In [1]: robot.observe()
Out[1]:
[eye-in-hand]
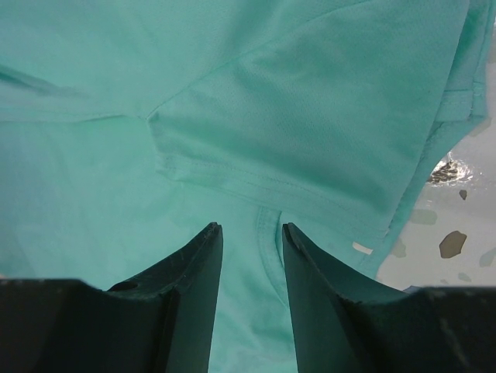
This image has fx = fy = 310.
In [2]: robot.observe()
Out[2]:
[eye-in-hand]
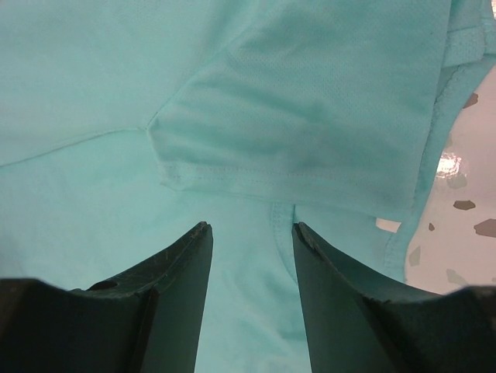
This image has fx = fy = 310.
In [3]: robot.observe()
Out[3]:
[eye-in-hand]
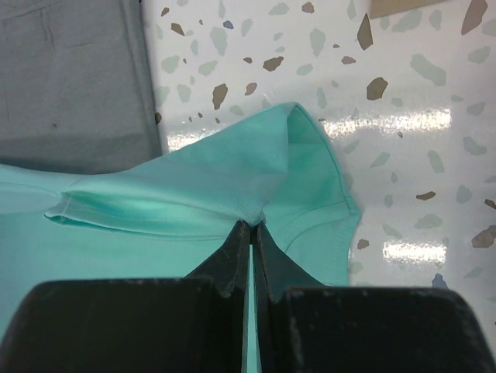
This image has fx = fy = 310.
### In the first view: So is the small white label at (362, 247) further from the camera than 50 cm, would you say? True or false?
False

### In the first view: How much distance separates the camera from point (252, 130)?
19.4 cm

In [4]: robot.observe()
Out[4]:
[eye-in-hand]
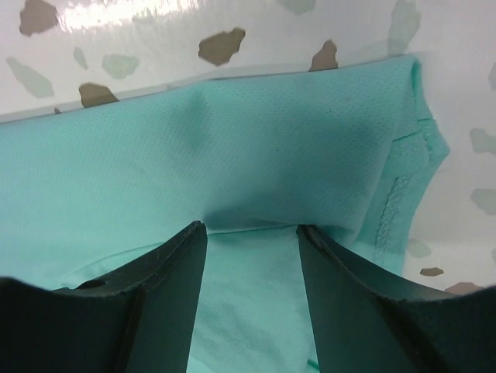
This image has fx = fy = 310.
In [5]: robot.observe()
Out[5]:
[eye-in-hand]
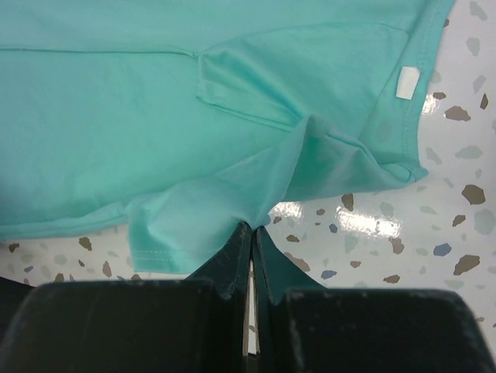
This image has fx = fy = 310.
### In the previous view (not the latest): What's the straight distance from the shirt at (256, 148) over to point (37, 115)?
10.9 cm

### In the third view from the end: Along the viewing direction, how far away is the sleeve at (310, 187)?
27.1 cm

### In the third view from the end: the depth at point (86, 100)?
32.0 cm

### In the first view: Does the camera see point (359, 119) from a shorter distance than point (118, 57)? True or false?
True

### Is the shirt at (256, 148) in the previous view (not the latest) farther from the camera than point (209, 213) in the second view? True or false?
False

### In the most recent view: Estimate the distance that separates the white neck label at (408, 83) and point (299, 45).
10.1 cm

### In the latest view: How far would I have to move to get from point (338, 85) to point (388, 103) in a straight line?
4.6 cm

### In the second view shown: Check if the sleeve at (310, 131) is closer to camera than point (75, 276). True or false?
True

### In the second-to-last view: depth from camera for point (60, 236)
18.2 cm

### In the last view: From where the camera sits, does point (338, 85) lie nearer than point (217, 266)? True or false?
False

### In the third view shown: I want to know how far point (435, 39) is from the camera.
22.8 cm

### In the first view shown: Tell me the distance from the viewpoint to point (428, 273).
19.6 cm

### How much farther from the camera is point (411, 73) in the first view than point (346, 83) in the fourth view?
4.1 cm

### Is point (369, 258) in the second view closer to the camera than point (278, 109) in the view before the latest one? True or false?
False

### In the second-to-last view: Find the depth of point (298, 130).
12.3 cm

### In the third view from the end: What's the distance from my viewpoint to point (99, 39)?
30.2 cm

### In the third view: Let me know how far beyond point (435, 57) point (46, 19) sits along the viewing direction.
8.7 cm

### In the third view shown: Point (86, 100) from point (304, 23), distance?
23.5 cm

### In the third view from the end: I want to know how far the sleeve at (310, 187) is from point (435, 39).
14.8 cm

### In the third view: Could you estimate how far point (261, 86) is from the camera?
27.7 cm

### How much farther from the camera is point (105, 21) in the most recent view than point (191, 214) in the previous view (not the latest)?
14.9 cm

